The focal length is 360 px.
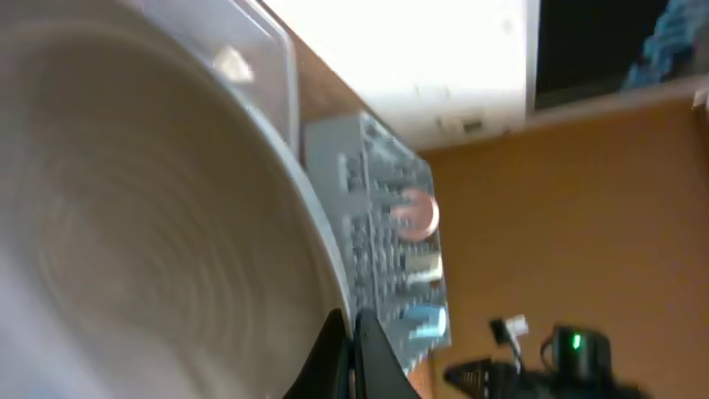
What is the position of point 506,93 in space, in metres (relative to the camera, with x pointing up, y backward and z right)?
(0.251, -0.845, 0.357)

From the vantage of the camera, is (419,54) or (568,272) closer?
(419,54)

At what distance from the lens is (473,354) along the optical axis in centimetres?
105.1

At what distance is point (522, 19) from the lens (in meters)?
0.605

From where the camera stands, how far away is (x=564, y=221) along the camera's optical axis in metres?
1.029

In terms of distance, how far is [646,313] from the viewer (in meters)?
0.930

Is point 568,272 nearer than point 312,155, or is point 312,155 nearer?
point 312,155

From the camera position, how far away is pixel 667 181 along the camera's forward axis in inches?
37.66

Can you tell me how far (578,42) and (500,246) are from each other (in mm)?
581

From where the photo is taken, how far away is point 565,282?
1.006 meters

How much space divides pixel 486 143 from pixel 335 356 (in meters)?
1.168

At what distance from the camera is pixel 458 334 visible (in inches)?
42.37

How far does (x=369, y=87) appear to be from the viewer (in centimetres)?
77.5

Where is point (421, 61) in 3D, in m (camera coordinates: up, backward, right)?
(0.270, -0.700, 0.128)

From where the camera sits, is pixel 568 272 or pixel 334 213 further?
pixel 568 272

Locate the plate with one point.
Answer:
(144, 211)

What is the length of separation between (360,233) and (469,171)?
0.700 metres

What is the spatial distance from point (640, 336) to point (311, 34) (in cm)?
108.4
